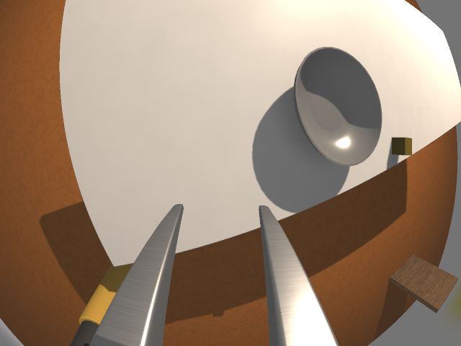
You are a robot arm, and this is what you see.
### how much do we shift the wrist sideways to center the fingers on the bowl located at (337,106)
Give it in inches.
right 7.9

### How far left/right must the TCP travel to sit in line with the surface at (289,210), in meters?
right 0.104

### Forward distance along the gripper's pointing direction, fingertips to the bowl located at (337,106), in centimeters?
23.6

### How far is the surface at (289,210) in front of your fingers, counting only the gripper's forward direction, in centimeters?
13.2

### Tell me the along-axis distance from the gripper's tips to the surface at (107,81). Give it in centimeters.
19.1

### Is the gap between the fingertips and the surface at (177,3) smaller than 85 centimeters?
yep

